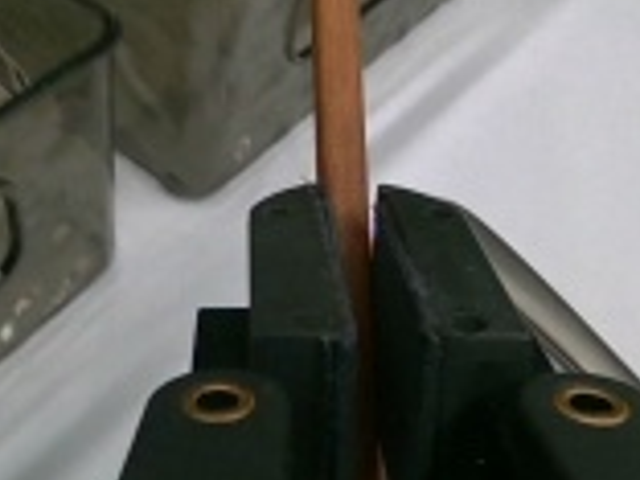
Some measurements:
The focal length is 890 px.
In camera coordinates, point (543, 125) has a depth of 29.2 centimetres.
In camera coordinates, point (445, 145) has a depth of 27.9 centimetres.
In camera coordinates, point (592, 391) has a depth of 7.3 centimetres.
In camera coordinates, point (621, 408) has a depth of 7.1 centimetres.
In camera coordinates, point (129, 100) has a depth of 23.2 centimetres.
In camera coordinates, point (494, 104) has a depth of 29.5 centimetres.
